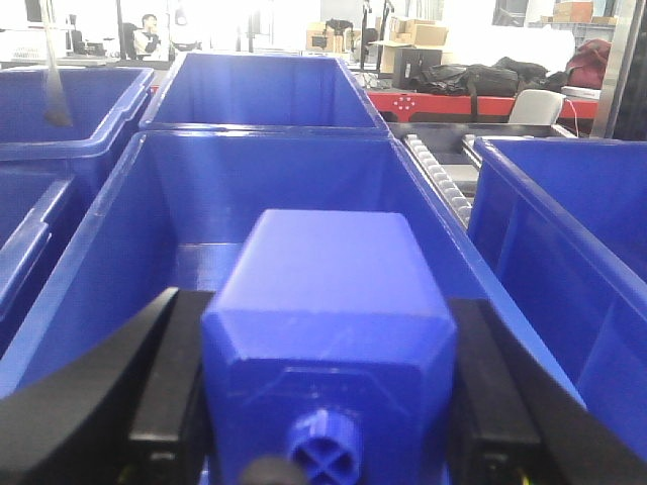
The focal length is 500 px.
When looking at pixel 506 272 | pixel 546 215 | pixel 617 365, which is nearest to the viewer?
pixel 617 365

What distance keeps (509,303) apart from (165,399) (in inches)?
13.99

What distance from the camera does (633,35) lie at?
3.254 ft

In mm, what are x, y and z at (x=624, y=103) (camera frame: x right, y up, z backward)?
(647, 242, -1038)

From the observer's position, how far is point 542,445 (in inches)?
2.81

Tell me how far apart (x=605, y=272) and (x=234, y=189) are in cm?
45.1

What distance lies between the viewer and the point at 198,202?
0.692 meters

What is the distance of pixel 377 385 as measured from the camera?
0.076 m

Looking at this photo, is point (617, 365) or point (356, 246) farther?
point (617, 365)

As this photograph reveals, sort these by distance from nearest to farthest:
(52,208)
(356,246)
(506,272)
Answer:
(356,246), (52,208), (506,272)

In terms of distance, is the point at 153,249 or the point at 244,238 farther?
the point at 244,238

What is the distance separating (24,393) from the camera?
7.3 cm

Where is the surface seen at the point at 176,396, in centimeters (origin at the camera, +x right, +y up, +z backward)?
(-2.3, -3.0, -8.4)

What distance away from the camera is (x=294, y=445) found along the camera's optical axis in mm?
78

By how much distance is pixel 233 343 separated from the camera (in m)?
0.077

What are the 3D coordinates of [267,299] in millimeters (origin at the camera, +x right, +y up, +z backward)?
(-8, -14, -86)

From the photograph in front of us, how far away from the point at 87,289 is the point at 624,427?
466 mm

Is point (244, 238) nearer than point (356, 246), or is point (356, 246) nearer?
point (356, 246)

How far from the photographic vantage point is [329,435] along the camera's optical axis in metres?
0.076

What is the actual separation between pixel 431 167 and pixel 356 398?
2.867ft

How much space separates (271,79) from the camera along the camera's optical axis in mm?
1067

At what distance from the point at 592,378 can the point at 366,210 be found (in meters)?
0.353

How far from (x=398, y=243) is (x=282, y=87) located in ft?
3.318
